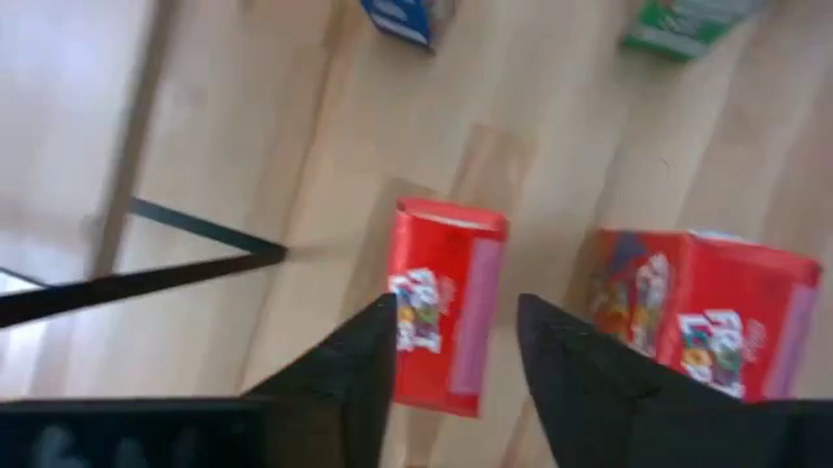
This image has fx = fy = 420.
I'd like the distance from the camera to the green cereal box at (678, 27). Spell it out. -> two hundred seven millimetres
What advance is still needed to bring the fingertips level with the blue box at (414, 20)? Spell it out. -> one hundred forty-nine millimetres
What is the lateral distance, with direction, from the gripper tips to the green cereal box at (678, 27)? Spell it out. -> one hundred seventeen millimetres to the right
